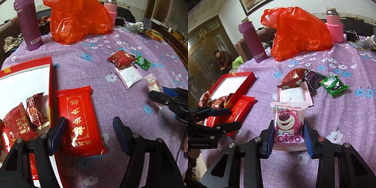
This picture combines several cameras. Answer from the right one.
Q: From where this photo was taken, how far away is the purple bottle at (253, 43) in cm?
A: 33.3 centimetres.
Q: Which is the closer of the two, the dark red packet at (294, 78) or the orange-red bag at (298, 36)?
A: The dark red packet.
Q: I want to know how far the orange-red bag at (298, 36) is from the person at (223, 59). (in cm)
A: 242.1 centimetres.
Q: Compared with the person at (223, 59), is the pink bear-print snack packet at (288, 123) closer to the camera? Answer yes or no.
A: Yes.
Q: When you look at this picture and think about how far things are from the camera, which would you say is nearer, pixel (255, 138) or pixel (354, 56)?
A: Pixel (255, 138).
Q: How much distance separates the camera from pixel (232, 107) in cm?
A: 21.8 centimetres.
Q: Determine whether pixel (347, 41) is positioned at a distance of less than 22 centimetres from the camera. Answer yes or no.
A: No.
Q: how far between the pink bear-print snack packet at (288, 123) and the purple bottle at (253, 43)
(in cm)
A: 37.4 centimetres.
